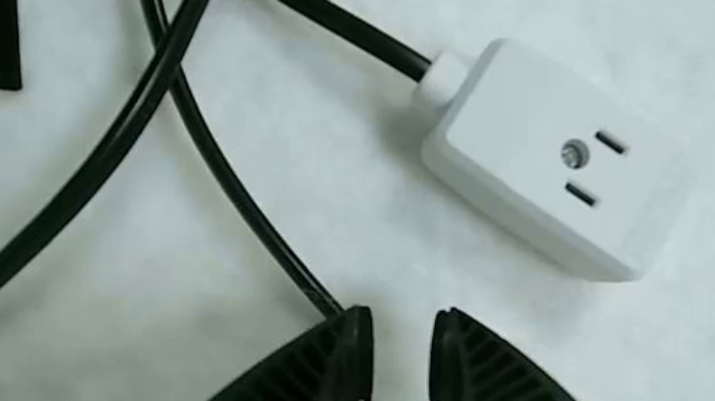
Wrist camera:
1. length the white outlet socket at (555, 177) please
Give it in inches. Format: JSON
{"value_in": 2}
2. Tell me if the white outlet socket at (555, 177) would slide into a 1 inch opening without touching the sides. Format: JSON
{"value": false}
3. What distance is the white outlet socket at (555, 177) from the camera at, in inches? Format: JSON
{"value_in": 6}
